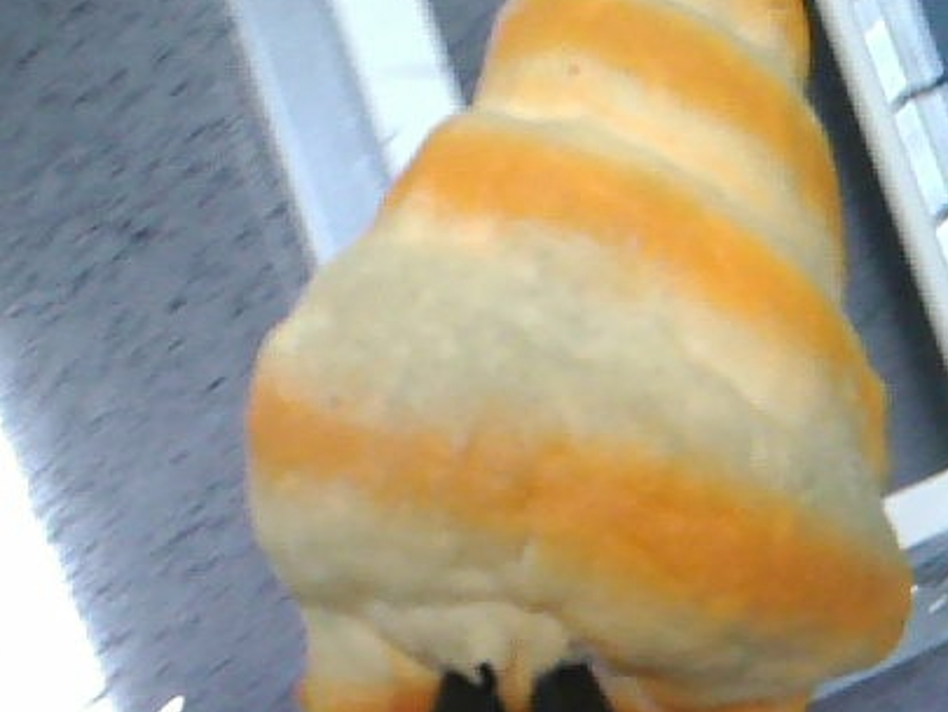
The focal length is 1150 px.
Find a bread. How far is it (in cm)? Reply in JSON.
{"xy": [572, 378], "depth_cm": 11.5}
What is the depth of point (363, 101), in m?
0.250
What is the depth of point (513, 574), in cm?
11.3
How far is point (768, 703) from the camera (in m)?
0.132
